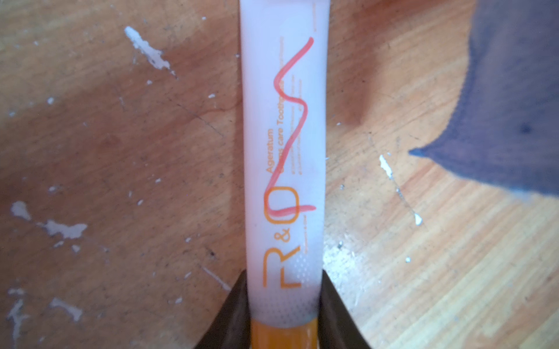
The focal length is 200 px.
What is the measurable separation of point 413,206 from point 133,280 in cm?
14.8

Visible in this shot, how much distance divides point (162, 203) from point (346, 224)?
0.309ft

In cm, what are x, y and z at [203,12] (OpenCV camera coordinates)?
(-4.2, -7.9, 10.4)

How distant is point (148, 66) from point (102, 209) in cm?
6.9

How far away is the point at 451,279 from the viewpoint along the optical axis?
0.361 feet

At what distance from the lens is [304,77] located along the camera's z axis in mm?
80

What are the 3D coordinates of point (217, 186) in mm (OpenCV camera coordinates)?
(-32, 8, 99)

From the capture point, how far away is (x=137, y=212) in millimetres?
94

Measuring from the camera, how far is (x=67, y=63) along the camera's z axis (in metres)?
0.10

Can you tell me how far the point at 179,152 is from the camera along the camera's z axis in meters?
0.10

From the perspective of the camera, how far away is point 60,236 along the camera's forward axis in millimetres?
89

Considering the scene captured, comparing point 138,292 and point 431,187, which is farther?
point 431,187

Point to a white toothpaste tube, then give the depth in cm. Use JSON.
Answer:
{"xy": [284, 150], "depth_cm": 7.6}

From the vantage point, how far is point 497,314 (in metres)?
0.11

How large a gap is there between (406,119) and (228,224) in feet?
0.37

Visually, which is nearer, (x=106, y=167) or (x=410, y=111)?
(x=106, y=167)

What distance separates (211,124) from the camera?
0.10 m
